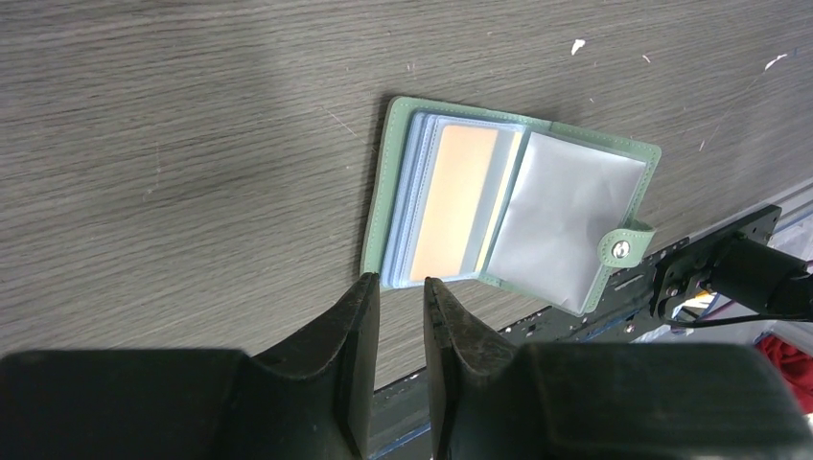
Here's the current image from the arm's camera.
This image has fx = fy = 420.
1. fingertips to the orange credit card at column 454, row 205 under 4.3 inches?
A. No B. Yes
B
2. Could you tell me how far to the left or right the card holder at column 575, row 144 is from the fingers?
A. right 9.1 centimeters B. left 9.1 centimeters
A
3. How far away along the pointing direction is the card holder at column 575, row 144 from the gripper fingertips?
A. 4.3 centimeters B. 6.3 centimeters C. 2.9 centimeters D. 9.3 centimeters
D
